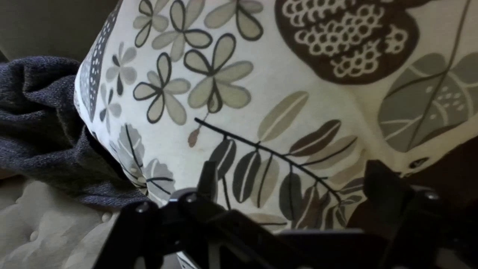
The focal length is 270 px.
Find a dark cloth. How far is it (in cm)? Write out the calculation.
Position in the image: (41, 123)
Edge pixels: (11, 60), (84, 203)
Apparent size = √((84 − 11)² + (203 − 60)²) = 161 px
Real size ≈ 25.7 cm
Depth = focal length × real size / apparent size = 270 × 25.7 / 161 = 43.1 cm
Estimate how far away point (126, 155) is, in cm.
26.3
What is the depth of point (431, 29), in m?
0.198
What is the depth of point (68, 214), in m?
0.522
